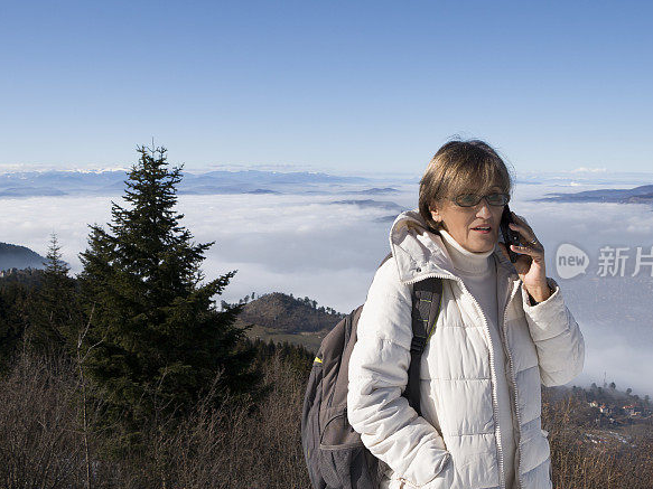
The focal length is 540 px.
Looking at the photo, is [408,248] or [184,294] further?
[184,294]

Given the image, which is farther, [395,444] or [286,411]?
[286,411]

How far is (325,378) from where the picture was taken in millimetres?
2103

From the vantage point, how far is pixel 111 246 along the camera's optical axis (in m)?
20.6

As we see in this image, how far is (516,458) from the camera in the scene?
1984 millimetres

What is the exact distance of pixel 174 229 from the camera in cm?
2097

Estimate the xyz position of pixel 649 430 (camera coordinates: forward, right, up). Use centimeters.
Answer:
(1631, 1007, -581)

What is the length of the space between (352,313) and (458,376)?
0.50 metres

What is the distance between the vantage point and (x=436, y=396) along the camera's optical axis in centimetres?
192

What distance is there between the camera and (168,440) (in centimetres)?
1579

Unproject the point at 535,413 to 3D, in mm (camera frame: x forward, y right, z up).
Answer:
(2039, 808, -652)

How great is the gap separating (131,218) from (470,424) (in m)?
20.3

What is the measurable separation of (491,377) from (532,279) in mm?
393

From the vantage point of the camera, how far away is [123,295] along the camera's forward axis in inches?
751

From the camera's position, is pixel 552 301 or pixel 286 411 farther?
pixel 286 411

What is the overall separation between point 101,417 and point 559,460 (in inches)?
563

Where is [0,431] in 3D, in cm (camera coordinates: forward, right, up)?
(951, -554, -320)

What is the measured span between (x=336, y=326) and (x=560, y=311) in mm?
848

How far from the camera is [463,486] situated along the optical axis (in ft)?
6.12

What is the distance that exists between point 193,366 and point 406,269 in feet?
61.1

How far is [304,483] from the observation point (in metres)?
10.00
